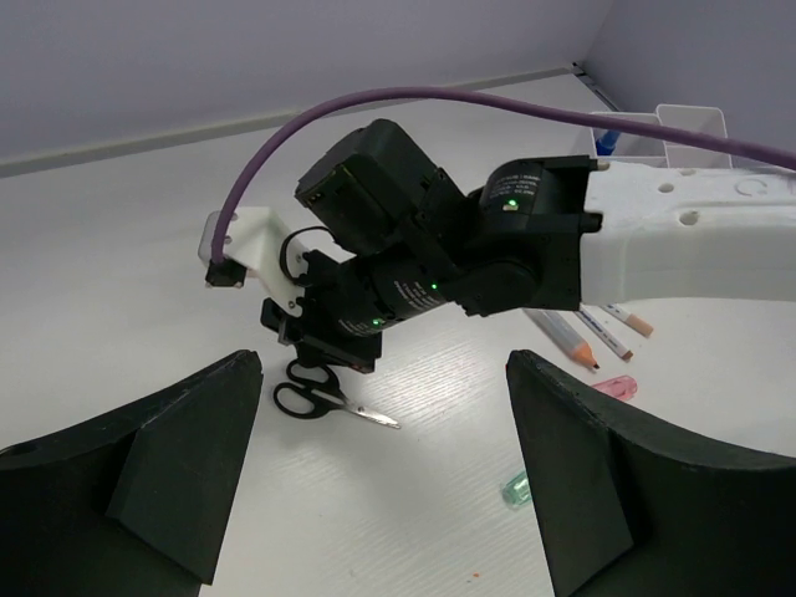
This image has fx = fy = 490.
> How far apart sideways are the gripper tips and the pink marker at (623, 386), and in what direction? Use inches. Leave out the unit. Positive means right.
9.3
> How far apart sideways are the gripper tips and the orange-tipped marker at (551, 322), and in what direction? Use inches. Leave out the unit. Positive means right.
6.7
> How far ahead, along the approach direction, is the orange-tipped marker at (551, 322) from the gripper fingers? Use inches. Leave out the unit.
9.3
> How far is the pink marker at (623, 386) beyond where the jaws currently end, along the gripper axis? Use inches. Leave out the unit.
6.6
